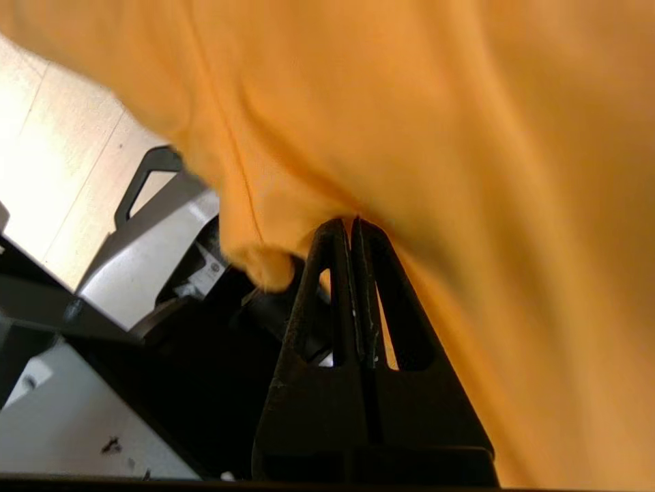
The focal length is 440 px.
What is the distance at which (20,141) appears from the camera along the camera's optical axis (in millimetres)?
1080

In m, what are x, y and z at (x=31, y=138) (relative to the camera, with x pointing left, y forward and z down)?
(0.733, 1.061, -0.267)

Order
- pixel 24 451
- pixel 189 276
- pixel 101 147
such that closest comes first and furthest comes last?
pixel 24 451
pixel 189 276
pixel 101 147

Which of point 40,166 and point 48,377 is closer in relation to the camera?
point 48,377

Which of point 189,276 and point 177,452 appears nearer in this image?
point 177,452

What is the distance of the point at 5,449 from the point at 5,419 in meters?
0.016

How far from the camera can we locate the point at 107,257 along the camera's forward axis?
0.656 meters

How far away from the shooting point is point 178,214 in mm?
593

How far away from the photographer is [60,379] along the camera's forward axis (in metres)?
0.261

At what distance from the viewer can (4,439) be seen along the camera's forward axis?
8.68 inches

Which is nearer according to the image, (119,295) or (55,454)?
(55,454)

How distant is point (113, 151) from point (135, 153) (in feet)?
0.213

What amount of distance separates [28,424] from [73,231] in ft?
3.300

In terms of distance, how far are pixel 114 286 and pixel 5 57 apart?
0.758 meters

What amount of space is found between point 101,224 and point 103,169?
0.457ft

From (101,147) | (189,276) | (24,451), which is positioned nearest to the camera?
(24,451)

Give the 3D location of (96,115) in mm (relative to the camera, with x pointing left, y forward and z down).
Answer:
(514, 960, -291)

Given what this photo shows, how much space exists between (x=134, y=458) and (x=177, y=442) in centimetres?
2.8

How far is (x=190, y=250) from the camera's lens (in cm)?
62.1

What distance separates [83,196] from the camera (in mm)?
1049

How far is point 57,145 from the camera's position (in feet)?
3.390

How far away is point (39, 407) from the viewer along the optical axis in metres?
0.242

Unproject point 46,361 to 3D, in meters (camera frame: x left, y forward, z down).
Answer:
(0.174, 0.265, 0.071)
